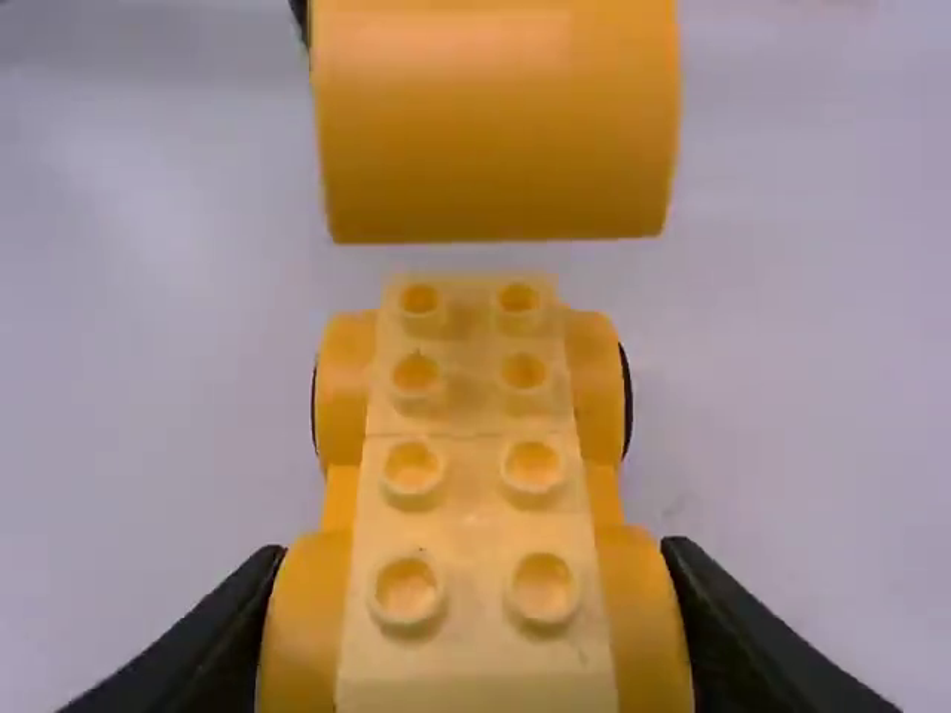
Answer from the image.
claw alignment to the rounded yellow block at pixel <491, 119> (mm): right 1 and up 69
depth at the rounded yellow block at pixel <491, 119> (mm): 55
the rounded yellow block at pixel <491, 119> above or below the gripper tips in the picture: above
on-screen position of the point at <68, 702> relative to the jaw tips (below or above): below
